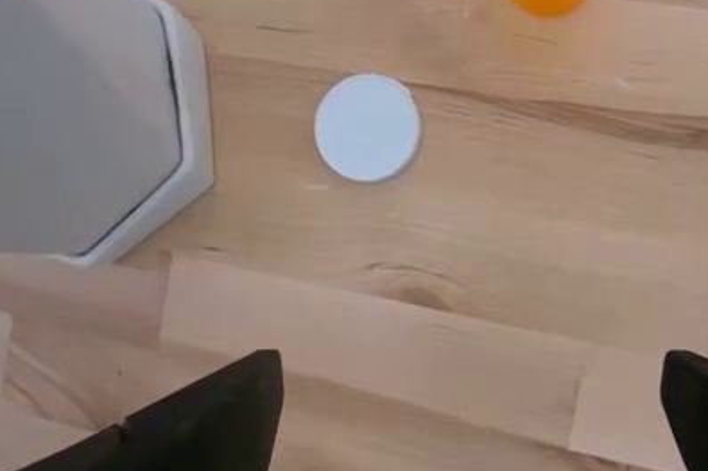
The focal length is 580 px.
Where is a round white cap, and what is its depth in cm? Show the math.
Pixel: (366, 128)
Edge pixels: (368, 76), (368, 181)
Size in pixels = 181 - 76 = 105 px
Actual size ≈ 4.5 cm
Depth = focal length × actual size / size in pixels = 580 × 4.5 / 105 = 24.9 cm
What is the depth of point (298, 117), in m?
0.257
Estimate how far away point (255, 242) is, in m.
0.262
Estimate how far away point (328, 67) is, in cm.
25.3
